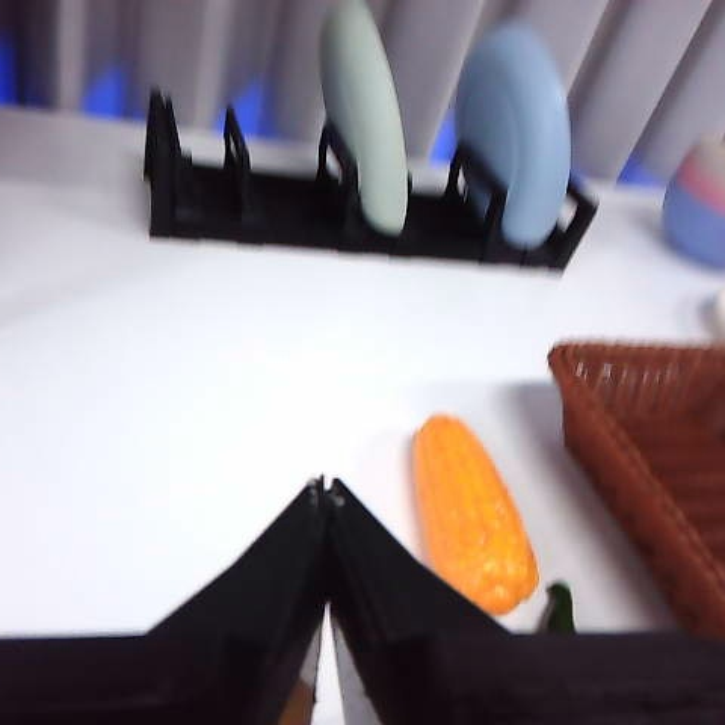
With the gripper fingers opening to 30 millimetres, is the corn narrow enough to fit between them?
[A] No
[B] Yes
[A]

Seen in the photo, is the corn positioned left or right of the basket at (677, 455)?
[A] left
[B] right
[A]

